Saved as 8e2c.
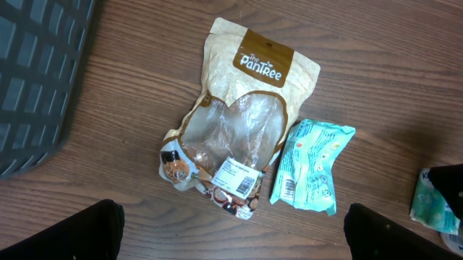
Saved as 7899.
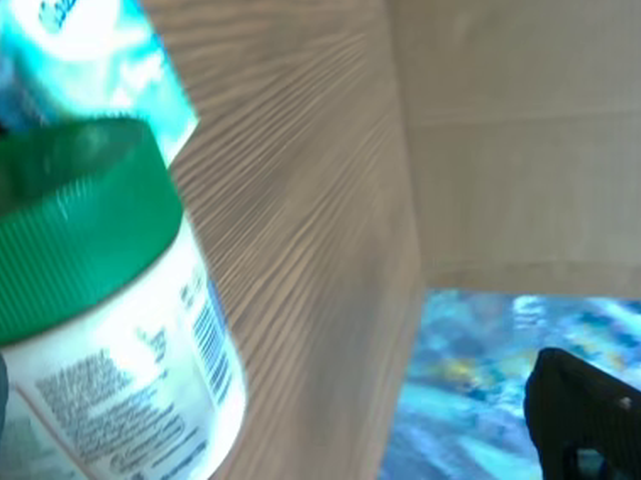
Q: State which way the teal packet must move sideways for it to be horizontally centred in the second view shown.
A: right
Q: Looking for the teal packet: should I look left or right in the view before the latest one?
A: right
